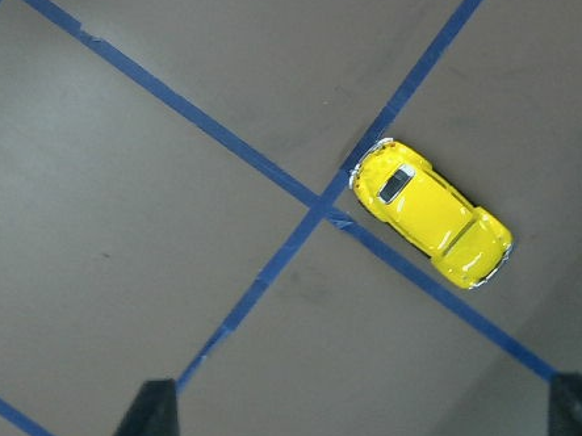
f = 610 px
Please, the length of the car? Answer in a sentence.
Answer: Lengthwise, the car comes in at around 4.4 inches.
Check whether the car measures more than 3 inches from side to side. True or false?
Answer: false
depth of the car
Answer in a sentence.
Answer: From the lens, the car is about 14.7 inches away.
